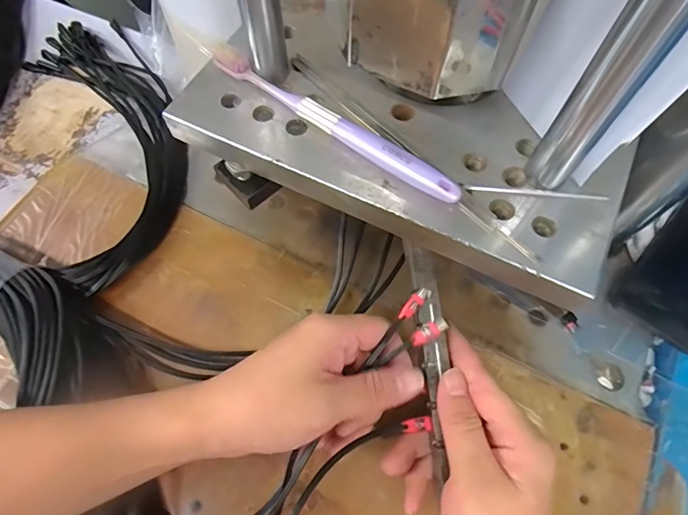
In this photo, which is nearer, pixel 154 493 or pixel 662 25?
pixel 662 25

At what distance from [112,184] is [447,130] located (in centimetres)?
29.9

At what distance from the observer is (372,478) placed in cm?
28.9

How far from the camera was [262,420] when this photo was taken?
226 mm

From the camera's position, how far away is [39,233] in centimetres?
36.7

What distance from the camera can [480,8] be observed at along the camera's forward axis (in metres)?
0.18

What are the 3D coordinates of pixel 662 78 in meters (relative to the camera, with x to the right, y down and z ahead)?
(0.143, -0.080, 0.195)

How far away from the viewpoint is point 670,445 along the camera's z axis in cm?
30.3

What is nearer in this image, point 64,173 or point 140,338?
point 140,338

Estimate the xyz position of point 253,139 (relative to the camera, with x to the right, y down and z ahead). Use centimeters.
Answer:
(-5.6, -7.3, 26.3)

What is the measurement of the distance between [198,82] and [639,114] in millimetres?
255

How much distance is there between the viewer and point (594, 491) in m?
0.29

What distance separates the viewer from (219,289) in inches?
13.61

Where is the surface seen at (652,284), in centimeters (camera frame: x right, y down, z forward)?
(35.5, 3.1, 50.0)

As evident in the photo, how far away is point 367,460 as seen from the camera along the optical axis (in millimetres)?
292

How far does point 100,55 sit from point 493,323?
1.709 ft

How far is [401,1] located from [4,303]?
1.062 feet

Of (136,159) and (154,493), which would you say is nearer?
(154,493)

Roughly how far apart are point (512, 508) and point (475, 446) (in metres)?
0.03

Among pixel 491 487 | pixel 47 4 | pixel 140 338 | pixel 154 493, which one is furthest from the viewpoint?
pixel 47 4

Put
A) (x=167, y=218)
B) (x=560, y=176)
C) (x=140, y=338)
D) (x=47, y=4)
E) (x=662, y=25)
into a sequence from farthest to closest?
(x=47, y=4) → (x=167, y=218) → (x=140, y=338) → (x=560, y=176) → (x=662, y=25)

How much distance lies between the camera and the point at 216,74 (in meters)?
0.28

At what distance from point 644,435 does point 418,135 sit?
0.26 meters
